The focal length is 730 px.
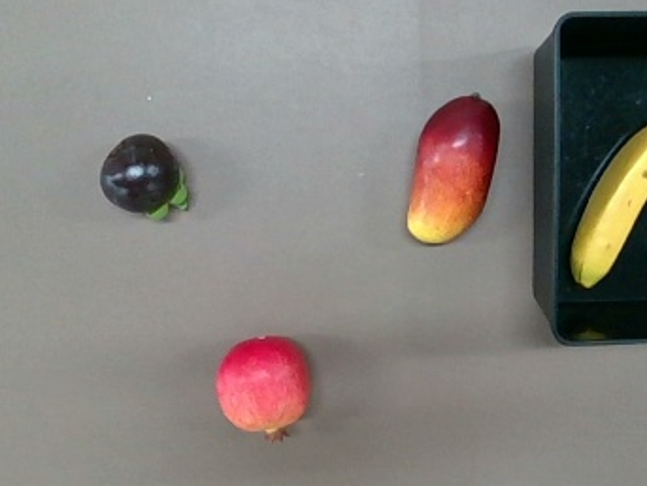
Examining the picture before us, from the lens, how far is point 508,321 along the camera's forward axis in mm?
633

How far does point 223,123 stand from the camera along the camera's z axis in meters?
0.617

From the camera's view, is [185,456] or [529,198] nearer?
[529,198]

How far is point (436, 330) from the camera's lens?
636 mm

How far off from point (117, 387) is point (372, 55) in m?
0.363

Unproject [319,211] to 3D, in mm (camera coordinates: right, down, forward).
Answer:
(-2, -26, 625)

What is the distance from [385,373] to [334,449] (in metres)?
0.083

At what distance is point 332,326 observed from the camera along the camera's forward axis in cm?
63.9

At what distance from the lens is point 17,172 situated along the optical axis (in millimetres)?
631

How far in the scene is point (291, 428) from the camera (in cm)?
65.5

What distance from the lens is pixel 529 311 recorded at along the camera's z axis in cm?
63.1

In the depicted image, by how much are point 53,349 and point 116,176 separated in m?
0.184

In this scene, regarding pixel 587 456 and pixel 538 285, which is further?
pixel 587 456

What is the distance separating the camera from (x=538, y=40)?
597 millimetres

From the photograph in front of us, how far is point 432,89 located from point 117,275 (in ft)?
1.024

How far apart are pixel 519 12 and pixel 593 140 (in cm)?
12.4

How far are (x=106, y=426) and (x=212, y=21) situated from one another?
364 millimetres

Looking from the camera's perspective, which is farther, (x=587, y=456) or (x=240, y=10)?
(x=587, y=456)

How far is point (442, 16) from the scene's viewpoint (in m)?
0.597

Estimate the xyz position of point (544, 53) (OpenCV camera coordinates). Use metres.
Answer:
(0.168, -0.144, 0.546)

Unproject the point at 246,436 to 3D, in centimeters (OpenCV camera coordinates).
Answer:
(-6.8, 17.3, 65.7)
